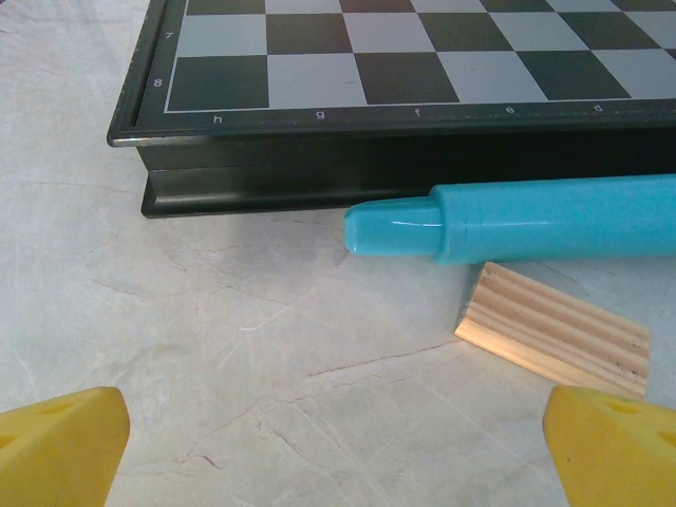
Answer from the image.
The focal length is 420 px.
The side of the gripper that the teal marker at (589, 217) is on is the right.
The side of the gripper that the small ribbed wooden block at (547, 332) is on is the right.
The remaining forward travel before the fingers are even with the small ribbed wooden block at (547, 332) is 4.6 centimeters.
